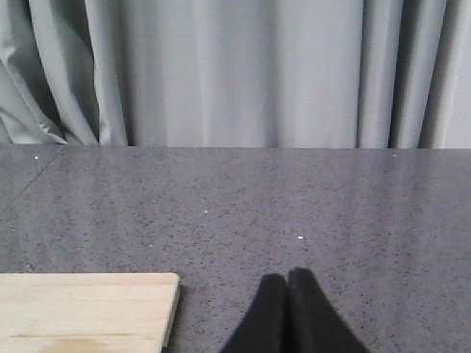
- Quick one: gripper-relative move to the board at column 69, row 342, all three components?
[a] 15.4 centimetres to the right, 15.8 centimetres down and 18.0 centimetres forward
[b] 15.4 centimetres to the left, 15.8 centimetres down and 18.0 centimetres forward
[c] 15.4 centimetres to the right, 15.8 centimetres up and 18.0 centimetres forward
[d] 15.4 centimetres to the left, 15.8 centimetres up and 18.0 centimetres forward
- b
